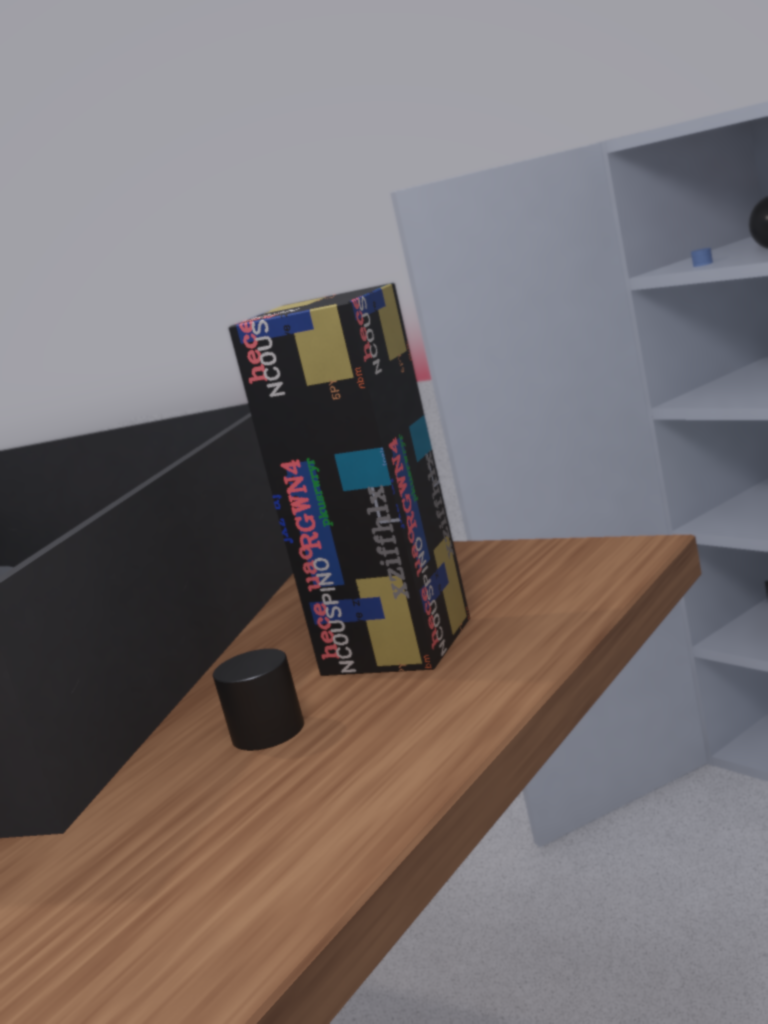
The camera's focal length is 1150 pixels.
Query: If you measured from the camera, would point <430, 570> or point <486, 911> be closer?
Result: point <430, 570>
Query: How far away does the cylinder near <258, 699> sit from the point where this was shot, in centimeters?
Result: 56.2 centimetres
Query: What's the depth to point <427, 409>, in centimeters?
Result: 494.9 centimetres
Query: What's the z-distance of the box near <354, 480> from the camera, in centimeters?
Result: 59.4 centimetres
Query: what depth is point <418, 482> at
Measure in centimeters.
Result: 62.1 centimetres
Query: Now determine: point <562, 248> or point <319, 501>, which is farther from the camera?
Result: point <562, 248>
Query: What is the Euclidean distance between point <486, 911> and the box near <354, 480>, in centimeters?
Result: 104.8 centimetres
